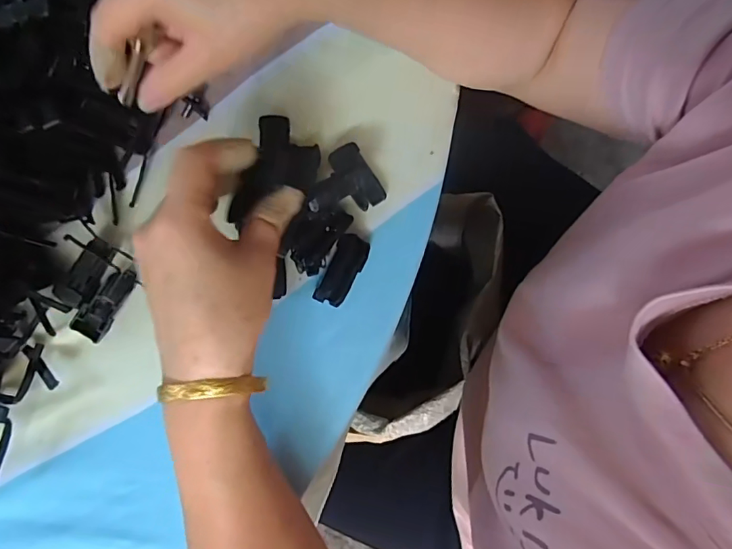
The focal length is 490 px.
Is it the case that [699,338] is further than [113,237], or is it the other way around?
[113,237]

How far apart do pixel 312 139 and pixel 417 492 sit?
46.2cm

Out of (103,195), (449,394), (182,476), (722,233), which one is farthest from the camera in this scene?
(449,394)

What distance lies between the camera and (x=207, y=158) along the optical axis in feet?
0.768

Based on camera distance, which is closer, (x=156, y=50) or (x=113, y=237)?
(x=156, y=50)

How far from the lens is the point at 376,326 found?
1.051 ft

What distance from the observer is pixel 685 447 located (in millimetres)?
186

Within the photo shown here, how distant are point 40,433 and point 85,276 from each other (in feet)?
0.338

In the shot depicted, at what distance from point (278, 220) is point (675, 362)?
0.653 feet

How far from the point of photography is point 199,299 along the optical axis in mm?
217

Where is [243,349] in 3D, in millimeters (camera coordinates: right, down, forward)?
(-58, 35, 229)

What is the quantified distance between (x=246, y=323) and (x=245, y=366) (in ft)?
0.070

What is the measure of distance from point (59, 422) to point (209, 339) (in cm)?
16.6

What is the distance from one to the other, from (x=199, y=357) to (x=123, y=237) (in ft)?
0.495

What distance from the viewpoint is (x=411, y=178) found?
0.339 metres

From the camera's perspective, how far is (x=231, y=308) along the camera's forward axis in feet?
0.734

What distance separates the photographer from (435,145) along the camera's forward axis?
344 millimetres

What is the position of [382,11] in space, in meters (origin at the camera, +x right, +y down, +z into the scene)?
(0.009, -0.153, 0.286)

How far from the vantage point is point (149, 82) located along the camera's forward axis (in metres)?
0.271

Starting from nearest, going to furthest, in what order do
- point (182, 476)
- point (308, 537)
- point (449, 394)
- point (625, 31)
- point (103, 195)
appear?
point (182, 476) → point (308, 537) → point (625, 31) → point (103, 195) → point (449, 394)

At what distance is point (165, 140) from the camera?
33.5 centimetres

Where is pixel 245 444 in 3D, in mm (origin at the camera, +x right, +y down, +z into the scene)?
(-60, 83, 241)

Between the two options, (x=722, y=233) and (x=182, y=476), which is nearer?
(x=722, y=233)
